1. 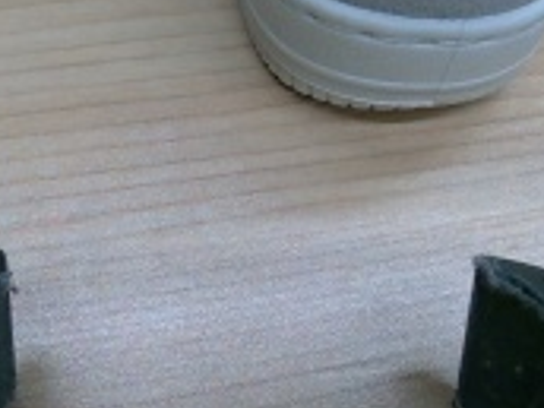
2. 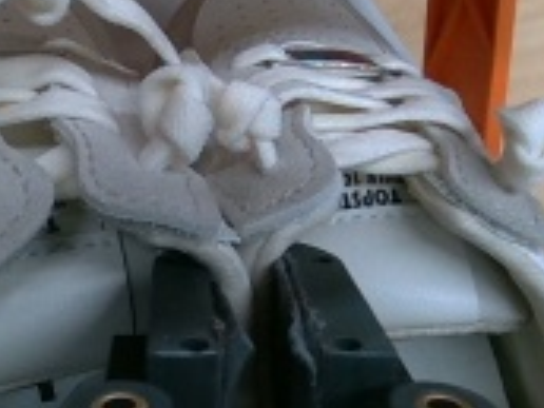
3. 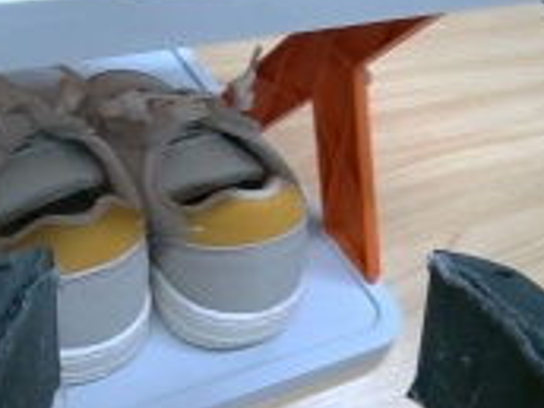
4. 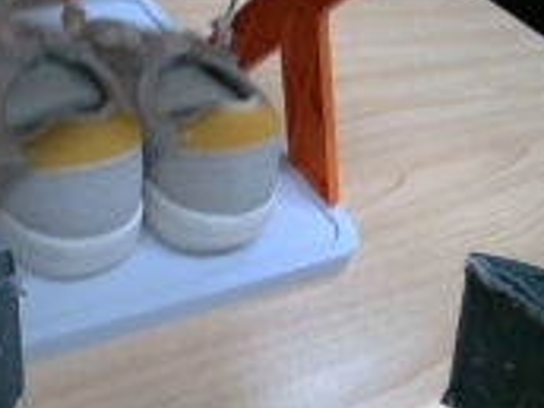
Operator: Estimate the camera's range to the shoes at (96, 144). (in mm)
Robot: Approximately 246 mm.
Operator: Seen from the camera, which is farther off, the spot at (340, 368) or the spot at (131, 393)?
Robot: The spot at (340, 368).
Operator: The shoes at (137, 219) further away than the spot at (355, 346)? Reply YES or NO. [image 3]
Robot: NO.
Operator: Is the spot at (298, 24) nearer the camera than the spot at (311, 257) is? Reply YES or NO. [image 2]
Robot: NO.
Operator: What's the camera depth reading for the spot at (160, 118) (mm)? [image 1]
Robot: Approximately 132 mm.
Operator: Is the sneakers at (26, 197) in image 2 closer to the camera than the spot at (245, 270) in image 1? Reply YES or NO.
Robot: YES.
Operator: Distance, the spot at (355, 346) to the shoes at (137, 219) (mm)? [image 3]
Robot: Approximately 110 mm.
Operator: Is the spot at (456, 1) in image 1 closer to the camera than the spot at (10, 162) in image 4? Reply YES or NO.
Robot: YES.
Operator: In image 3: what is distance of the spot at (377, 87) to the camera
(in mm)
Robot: Approximately 463 mm.
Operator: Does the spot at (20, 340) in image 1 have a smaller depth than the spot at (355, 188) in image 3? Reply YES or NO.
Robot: YES.
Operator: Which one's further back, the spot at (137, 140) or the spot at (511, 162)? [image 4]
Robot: The spot at (511, 162).
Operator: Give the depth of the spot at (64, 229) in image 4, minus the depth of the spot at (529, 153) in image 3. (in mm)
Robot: -188 mm.
